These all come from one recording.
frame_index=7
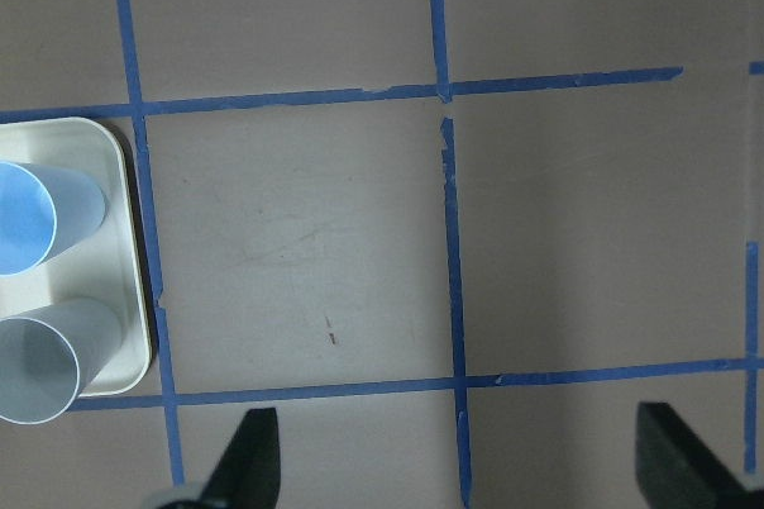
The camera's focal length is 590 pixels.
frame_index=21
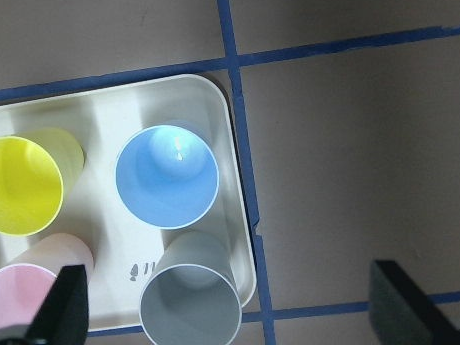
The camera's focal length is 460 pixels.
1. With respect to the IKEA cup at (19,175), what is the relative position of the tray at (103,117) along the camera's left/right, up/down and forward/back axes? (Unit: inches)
right 2.7; up 1.9; forward 0.7
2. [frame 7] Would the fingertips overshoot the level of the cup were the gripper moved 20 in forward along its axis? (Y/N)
Y.
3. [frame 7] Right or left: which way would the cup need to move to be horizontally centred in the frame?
right
